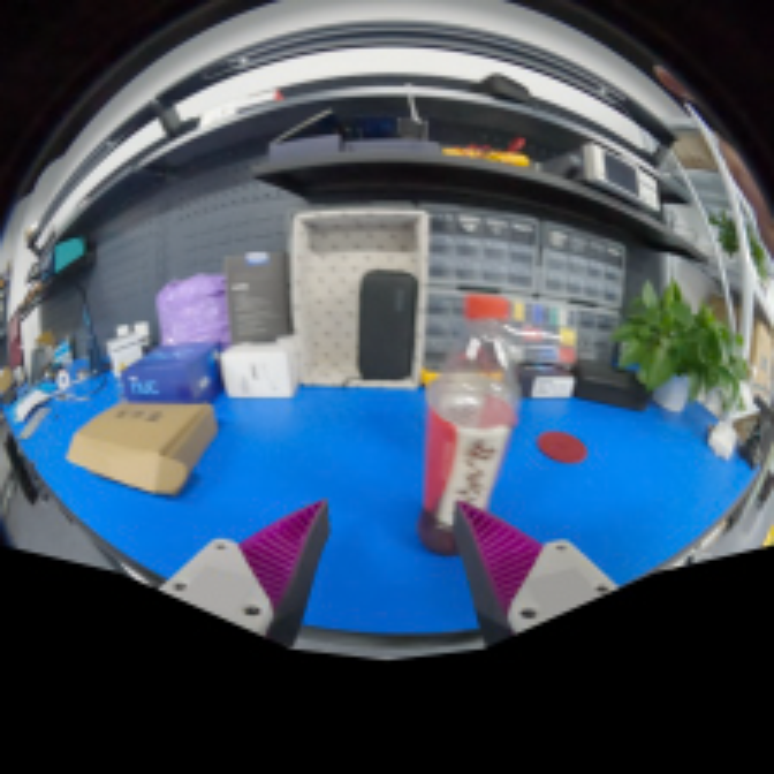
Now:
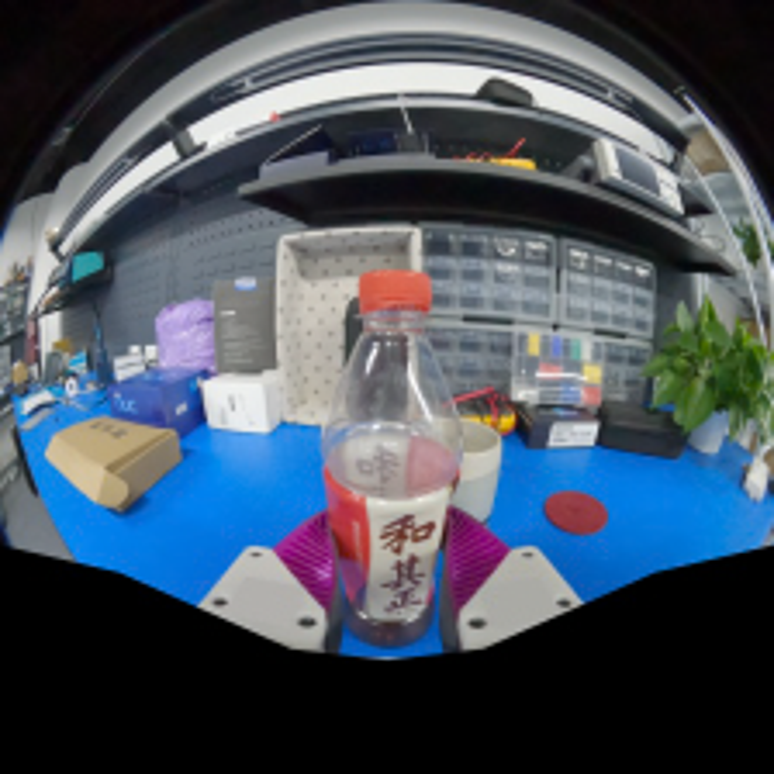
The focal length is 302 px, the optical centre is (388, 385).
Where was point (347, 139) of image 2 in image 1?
[350, 121]
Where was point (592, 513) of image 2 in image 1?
[574, 448]
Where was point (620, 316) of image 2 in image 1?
[592, 288]
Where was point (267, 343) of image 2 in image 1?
[280, 313]
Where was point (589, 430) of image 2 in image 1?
[565, 383]
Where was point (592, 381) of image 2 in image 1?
[567, 343]
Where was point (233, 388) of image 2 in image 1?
[255, 358]
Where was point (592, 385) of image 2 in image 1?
[567, 346]
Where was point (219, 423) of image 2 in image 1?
[240, 392]
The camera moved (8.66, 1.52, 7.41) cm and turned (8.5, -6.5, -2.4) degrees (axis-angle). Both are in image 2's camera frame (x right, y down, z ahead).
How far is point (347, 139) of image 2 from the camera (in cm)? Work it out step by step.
In image 1: (350, 121)
Lens distortion: too large to triangulate
Depth ≈ 48.1 cm
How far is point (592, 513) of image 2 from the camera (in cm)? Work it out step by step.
In image 1: (574, 448)
Lens distortion: too large to triangulate
Depth ≈ 27.3 cm
